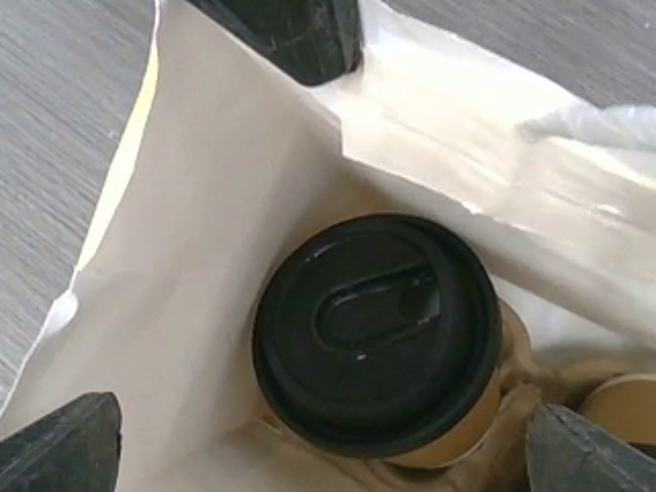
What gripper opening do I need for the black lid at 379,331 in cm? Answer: 8.4
